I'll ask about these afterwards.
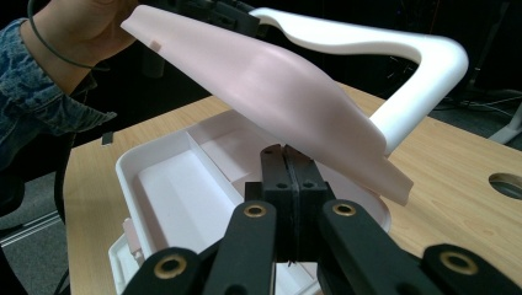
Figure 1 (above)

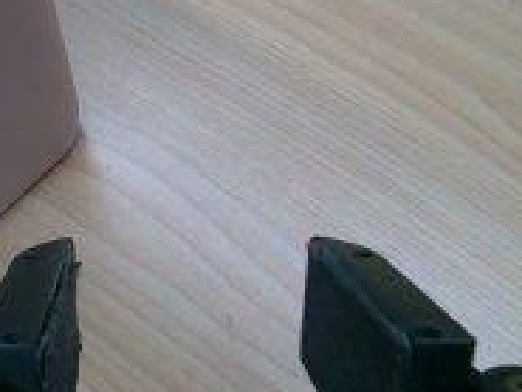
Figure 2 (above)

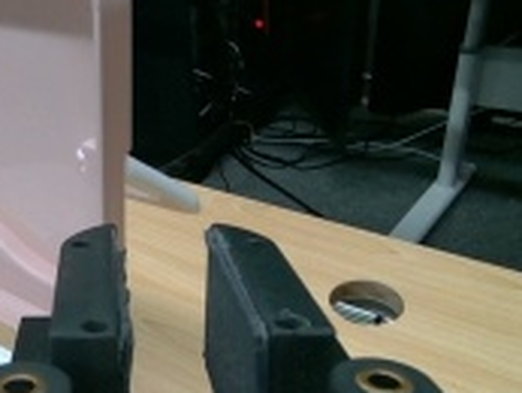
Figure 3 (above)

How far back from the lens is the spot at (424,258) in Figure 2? 22.7 cm from the camera.
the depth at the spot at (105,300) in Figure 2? Somewhere near 20.8 cm.
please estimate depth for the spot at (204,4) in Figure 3 190.3 cm or so.
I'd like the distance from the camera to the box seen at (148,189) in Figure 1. The camera is 26.3 cm from the box seen at (148,189) in Figure 1.
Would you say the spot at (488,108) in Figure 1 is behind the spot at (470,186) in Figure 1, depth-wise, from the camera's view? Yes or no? Yes.
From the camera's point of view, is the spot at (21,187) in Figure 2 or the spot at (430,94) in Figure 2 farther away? That would be the spot at (430,94) in Figure 2.
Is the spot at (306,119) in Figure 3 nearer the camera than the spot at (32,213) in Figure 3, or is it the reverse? Should be the spot at (32,213) in Figure 3.
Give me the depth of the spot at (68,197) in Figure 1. The depth is 42.3 cm.
